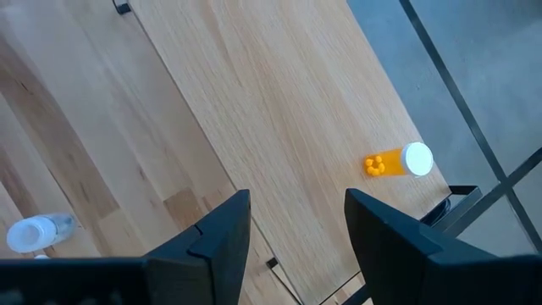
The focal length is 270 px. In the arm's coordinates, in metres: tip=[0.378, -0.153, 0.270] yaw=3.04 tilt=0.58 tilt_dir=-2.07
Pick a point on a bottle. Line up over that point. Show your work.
Bottle: pixel (40, 231)
Where the gripper would land: (251, 199)
Error right in the picture: about -0.191 m
Error up in the picture: about -0.033 m
Picture right, in the arm's axes = (cos(yaw), sin(yaw)) = (cos(3.04), sin(3.04)) = (-0.995, 0.101)
Picture up, in the arm's axes = (-sin(yaw), cos(yaw)) = (-0.101, -0.995)
Move = error right * picture right + error up * picture up = -0.191 * (-0.995, 0.101) + (-0.033) * (-0.101, -0.995) = (0.193, 0.014) m
Target = tip + move = (0.378, -0.153) + (0.193, 0.014) = (0.571, -0.139) m
Length of the move = sqrt(0.193^2 + 0.014^2) = 0.194 m
Lined up already (within 0.02 m)? 0.194 >= 0.02, so no
